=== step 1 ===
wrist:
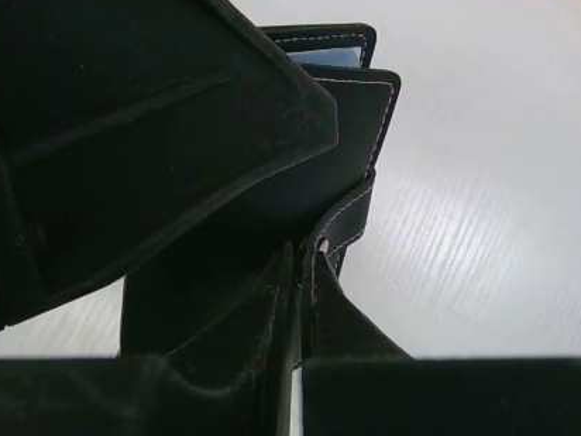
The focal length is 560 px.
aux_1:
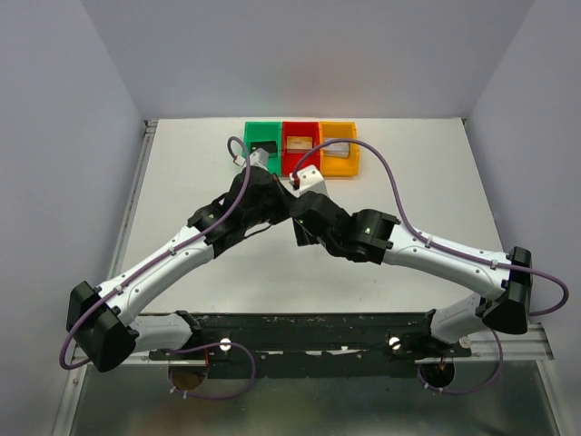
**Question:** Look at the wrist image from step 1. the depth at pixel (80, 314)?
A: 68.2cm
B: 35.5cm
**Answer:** B

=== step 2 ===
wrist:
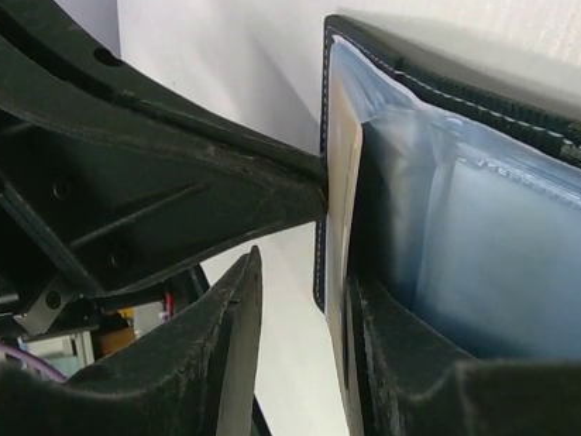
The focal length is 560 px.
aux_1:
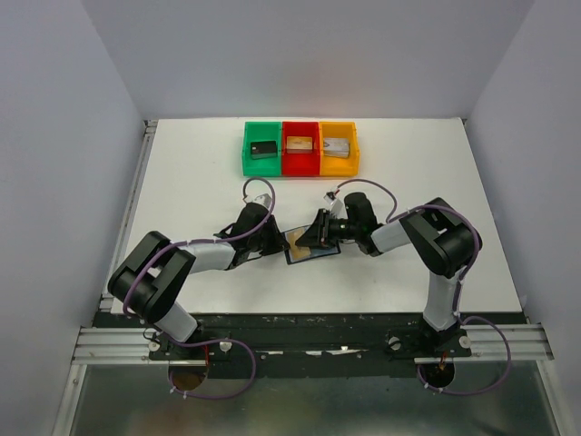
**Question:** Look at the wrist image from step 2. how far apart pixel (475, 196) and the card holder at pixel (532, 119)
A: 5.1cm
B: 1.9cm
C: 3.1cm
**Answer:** B

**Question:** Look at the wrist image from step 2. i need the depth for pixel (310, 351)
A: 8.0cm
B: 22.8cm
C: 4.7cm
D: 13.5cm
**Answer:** B

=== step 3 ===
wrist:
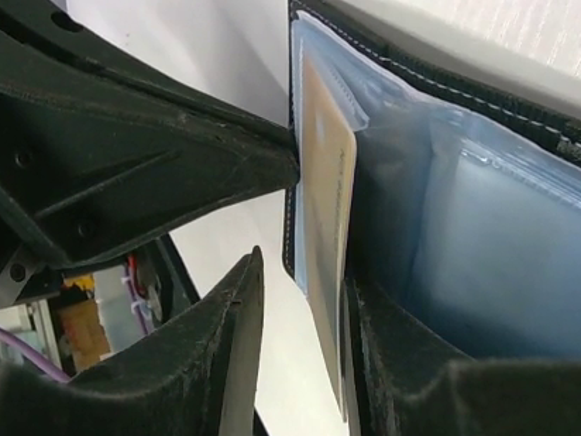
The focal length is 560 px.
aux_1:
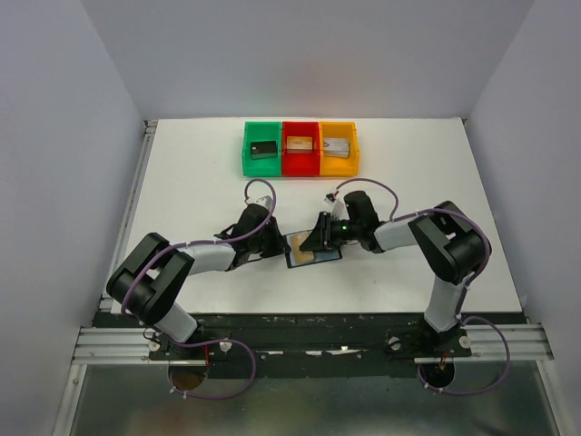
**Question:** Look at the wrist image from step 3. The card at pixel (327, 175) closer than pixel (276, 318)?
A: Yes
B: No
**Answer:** A

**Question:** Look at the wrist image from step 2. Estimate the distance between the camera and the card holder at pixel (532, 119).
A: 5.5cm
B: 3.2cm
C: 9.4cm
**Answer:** C

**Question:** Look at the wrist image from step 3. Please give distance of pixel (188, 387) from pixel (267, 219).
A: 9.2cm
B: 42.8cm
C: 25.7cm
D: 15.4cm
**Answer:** D

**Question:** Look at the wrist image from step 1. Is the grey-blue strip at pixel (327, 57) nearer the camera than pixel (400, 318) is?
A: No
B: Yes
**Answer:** B

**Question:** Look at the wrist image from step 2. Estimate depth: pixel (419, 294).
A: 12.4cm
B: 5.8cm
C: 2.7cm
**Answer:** A

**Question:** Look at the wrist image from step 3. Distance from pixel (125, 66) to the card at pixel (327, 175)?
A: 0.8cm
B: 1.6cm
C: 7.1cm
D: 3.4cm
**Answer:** C

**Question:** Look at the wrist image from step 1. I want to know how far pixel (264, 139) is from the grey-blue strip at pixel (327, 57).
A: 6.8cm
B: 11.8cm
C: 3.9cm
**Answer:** C

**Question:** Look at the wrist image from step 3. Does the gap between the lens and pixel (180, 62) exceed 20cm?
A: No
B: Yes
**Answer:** B

